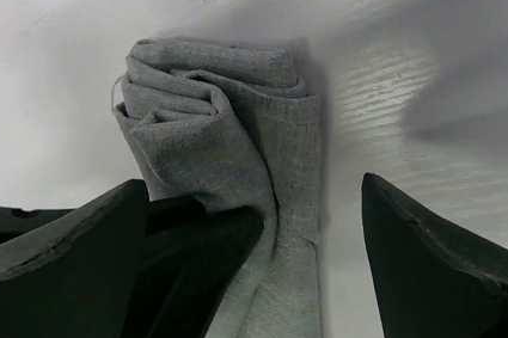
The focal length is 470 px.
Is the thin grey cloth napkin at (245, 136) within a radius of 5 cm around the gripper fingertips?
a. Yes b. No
a.
